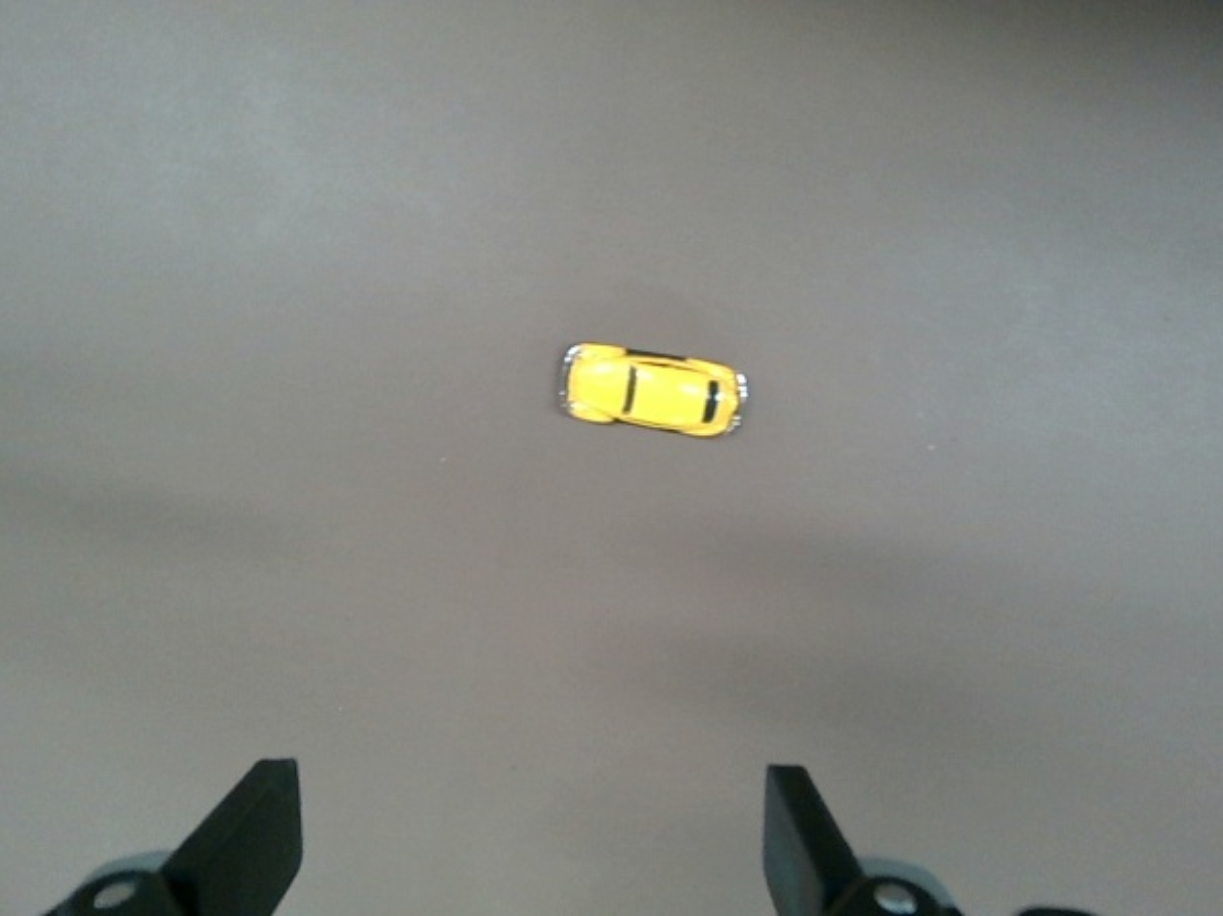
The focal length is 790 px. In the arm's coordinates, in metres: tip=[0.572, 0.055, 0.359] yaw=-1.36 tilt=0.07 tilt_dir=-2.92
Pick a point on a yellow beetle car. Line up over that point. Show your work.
Yellow beetle car: at (612, 383)
Going straight down, the gripper lands at: (569, 480)
Error right in the image ≈ 0.028 m
Error up in the image ≈ 0.065 m
Image right, in the arm's axes = (cos(yaw), sin(yaw)) = (cos(-1.36), sin(-1.36)) = (0.209, -0.978)
Image up, in the arm's axes = (-sin(yaw), cos(yaw)) = (0.978, 0.209)
Move = error right × image right + error up × image up = 0.028 × (0.209, -0.978) + 0.065 × (0.978, 0.209) = (0.069, -0.014) m
Goal = tip + move = (0.572, 0.055) + (0.069, -0.014) = (0.641, 0.041) m
Distance to move = √(0.069² + (-0.014)²) = 0.070 m
Lined up before the move (within 0.02 m)? 0.070 ≥ 0.02, so no
